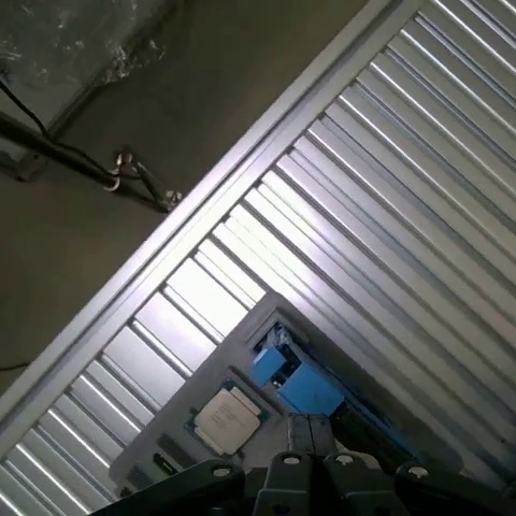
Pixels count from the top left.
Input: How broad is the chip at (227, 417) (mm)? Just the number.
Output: 50
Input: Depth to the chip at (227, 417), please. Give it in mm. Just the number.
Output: 329
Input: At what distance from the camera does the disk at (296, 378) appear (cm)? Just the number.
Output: 19.4
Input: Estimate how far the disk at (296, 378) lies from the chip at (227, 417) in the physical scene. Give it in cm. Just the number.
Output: 15.8
